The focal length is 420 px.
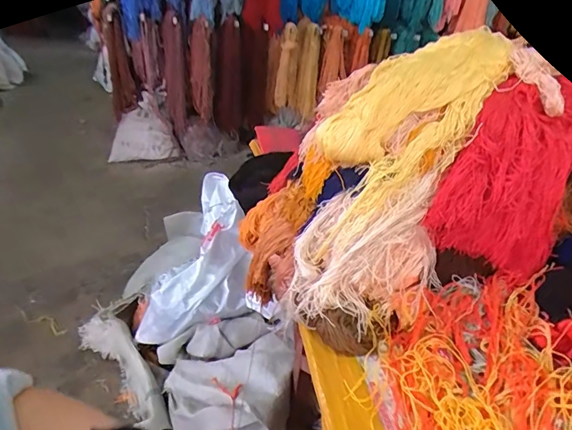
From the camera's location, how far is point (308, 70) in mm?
2474

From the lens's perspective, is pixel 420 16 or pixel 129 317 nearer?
pixel 129 317

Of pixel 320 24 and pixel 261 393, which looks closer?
pixel 261 393

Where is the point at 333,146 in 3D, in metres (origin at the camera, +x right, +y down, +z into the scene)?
(0.066, -0.096, 0.585)

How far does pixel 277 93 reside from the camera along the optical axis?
103.62 inches

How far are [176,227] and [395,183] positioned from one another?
1304mm

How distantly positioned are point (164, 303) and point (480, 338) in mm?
820

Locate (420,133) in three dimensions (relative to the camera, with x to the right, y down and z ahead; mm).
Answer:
(184, -111, 569)

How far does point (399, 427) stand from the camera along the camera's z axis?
0.494m

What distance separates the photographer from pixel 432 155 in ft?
1.849

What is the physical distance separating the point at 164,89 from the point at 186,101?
0.201m

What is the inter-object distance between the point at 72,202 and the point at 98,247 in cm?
21.4

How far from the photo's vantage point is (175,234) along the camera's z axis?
67.67 inches

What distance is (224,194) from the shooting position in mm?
1369

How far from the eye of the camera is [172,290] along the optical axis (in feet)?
3.761

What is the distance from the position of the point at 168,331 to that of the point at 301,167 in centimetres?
69.5

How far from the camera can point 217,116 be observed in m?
2.724

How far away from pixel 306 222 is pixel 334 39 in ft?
6.310

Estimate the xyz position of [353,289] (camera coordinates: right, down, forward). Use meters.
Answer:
(0.095, 0.105, 0.582)

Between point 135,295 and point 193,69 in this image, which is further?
point 193,69

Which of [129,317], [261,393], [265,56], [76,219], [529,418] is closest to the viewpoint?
[529,418]

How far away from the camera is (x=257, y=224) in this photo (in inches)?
30.87

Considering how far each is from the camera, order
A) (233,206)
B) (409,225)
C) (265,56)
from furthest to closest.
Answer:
1. (265,56)
2. (233,206)
3. (409,225)
